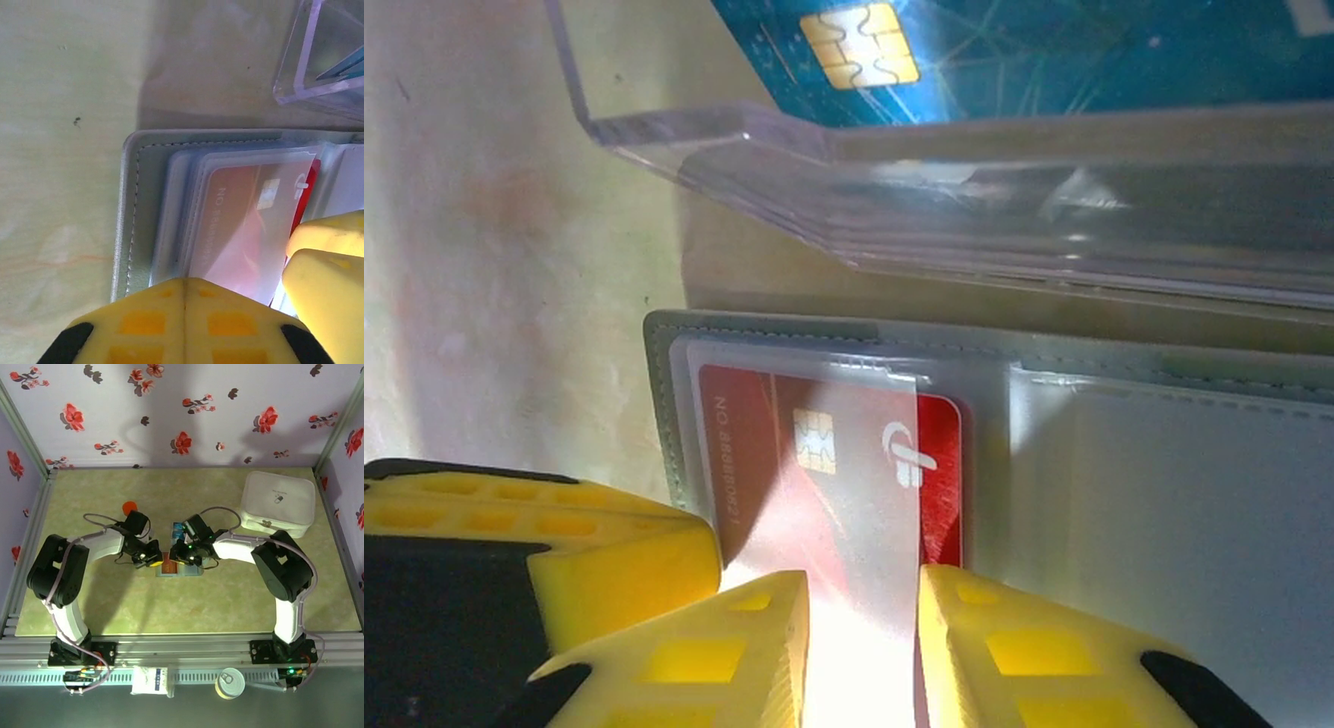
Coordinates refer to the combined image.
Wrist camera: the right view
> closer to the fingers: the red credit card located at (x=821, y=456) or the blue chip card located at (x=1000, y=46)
the red credit card
